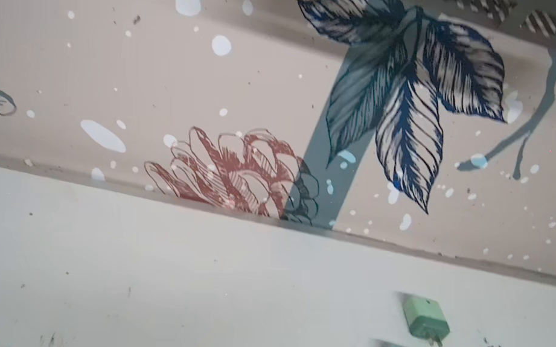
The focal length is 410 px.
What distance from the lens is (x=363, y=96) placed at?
0.560m

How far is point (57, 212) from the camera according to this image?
46.9 centimetres

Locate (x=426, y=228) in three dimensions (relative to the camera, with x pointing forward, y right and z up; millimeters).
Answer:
(695, 238, -86)

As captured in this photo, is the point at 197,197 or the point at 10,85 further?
the point at 197,197

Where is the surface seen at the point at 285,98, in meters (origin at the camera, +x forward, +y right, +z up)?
(0.546, 0.007, 0.091)

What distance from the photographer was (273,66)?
1.706ft

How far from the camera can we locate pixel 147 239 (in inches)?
19.30

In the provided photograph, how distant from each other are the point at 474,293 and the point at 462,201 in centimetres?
13.2

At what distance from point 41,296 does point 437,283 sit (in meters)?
0.531

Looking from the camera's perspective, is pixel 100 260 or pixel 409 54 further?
pixel 409 54

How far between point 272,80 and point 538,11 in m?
0.274

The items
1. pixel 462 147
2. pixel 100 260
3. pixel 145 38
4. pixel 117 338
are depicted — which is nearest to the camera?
pixel 117 338

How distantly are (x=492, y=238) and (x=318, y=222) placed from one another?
0.978ft

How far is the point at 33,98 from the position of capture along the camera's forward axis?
19.47 inches

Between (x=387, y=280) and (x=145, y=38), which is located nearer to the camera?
(x=145, y=38)

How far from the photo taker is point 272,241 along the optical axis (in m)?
0.570

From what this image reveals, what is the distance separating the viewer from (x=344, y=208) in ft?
2.140

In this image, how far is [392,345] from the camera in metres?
0.470

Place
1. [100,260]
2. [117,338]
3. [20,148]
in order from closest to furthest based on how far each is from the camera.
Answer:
[117,338] < [100,260] < [20,148]

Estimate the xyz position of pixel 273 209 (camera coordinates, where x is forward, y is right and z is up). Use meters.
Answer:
(0.635, -0.010, -0.054)

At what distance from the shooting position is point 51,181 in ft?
1.641

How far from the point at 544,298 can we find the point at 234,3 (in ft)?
2.090

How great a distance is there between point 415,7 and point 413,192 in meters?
0.258
